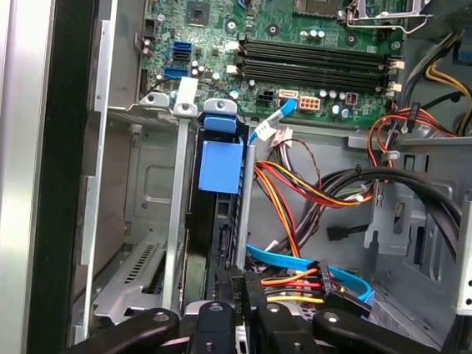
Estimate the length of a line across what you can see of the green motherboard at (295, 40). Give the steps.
Real size ≈ 24.7 cm
Opposite edges: (143, 40), (402, 40)
Size in the image = 402 - 143 = 259 px
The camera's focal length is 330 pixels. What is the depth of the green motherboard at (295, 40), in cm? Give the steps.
Distance from the camera = focal length * real size / size in the image = 330 * 24.7 / 259 = 31.5 cm
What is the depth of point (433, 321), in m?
0.238
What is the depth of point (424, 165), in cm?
26.6
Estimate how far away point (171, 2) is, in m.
0.310
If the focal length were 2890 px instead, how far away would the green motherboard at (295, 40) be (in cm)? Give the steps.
Distance from the camera = focal length * real size / size in the image = 2890 * 24.7 / 259 = 275.6 cm
